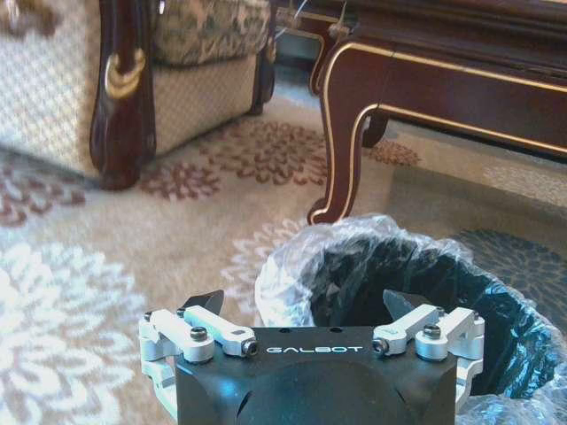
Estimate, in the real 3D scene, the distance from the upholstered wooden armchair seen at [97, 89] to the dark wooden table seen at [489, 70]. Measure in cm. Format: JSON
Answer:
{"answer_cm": 73}
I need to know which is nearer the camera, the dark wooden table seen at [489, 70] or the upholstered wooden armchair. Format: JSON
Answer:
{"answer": "dark wooden table"}
